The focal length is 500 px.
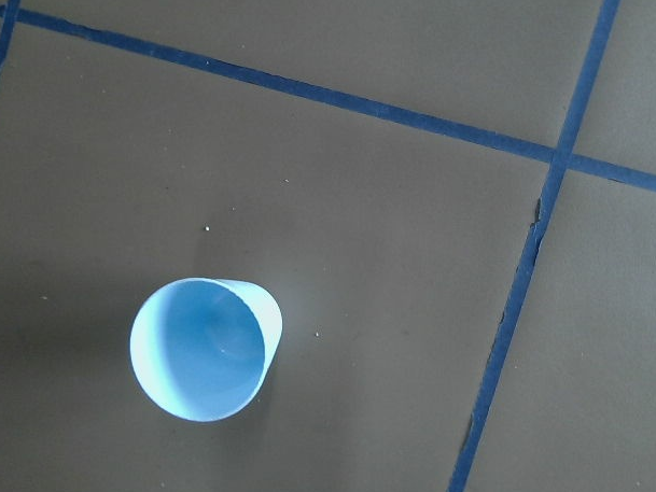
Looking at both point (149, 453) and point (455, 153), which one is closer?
point (455, 153)

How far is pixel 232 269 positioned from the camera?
1.122 ft

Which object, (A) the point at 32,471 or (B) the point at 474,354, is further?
(A) the point at 32,471

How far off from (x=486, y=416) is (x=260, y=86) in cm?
26.4

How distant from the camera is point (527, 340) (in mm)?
319

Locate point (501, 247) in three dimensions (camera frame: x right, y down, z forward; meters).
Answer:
(0.111, 0.001, 0.319)

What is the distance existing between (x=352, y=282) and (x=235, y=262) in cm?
8.2

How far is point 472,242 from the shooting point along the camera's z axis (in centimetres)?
32.1

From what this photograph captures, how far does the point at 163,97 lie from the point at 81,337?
179 mm

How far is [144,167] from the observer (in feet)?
1.14

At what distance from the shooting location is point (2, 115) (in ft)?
1.18

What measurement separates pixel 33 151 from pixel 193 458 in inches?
9.67

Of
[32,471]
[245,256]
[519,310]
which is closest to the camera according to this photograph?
[519,310]

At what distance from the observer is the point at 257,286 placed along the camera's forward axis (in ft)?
1.08

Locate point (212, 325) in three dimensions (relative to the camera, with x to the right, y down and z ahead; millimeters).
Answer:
(-79, 55, 342)

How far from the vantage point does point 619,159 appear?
30.8 cm

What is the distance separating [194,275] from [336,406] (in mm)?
132

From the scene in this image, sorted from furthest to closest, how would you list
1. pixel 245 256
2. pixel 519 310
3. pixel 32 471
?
pixel 32 471 → pixel 245 256 → pixel 519 310

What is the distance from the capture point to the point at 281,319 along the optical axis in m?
0.34

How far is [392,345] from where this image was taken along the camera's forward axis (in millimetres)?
330

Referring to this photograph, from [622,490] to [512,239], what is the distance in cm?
17.5

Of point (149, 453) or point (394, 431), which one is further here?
point (149, 453)

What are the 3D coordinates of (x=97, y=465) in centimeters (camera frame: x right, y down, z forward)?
(-16.6, 15.8, 35.9)
